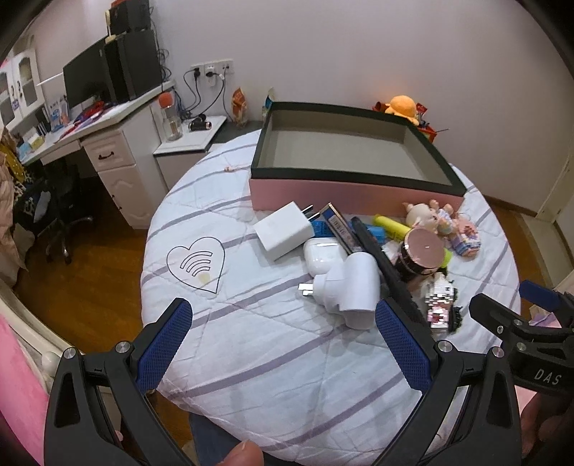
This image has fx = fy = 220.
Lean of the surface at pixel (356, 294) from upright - 73 deg
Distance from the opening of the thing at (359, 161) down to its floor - 52 mm
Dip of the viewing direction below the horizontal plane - 51 deg
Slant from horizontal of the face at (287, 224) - 16 deg
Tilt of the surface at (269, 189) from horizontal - 87 deg
